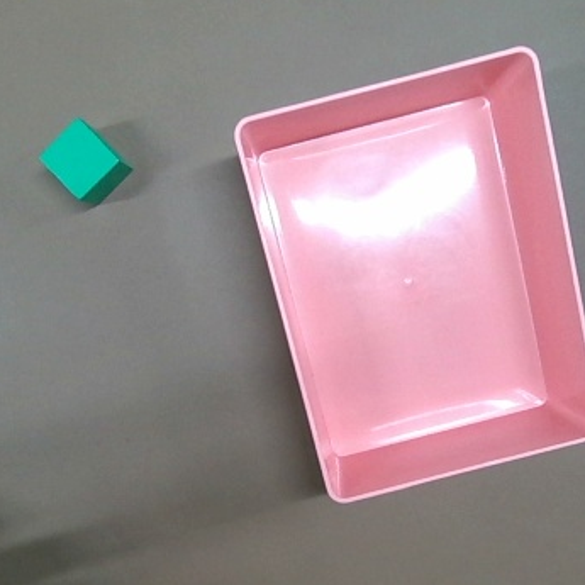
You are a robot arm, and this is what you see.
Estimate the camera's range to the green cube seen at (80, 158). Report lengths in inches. 21.7 inches
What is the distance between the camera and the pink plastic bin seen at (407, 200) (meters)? 0.608 meters
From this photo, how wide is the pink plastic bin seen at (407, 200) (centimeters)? 26.0 centimeters
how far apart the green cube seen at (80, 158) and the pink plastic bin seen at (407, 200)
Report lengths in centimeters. 29.0 centimeters
